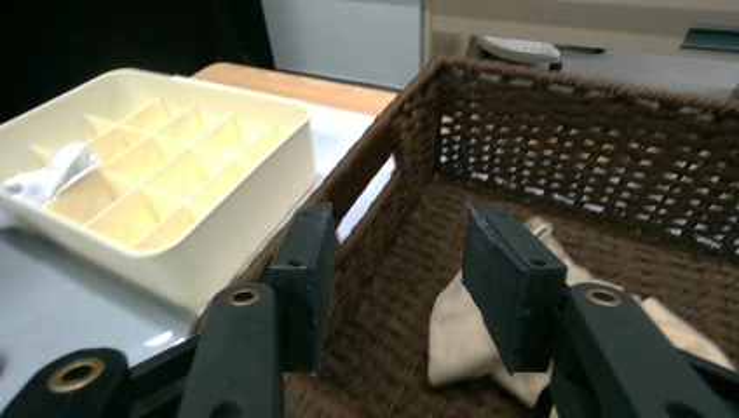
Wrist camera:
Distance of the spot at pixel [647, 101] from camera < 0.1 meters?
no
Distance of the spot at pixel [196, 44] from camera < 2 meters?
yes
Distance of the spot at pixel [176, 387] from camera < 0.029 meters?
no
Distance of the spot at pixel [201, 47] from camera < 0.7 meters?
no
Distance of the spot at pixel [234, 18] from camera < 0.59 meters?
no
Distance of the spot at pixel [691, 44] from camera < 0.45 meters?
no
